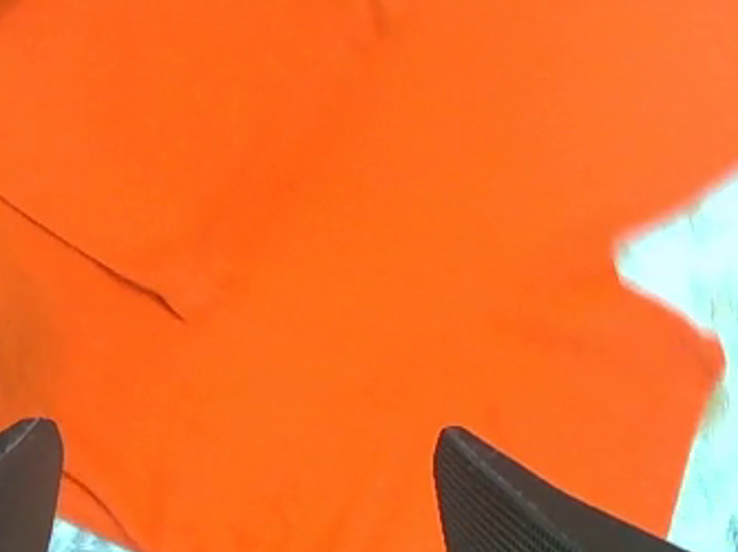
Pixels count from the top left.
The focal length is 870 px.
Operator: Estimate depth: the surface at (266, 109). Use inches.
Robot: 13.1 inches
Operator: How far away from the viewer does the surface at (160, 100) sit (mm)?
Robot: 320 millimetres
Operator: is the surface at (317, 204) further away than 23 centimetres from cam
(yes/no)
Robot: yes
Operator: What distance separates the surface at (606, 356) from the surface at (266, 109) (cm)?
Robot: 17.9 centimetres
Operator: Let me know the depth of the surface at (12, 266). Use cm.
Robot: 30.3 centimetres
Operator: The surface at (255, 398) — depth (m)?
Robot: 0.335 metres
